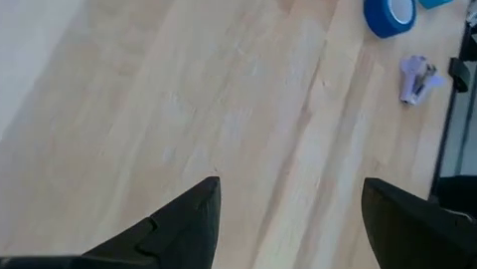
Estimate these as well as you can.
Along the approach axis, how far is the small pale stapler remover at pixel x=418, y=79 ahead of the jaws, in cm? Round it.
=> About 28 cm
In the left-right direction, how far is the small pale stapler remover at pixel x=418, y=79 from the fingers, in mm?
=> 178 mm right
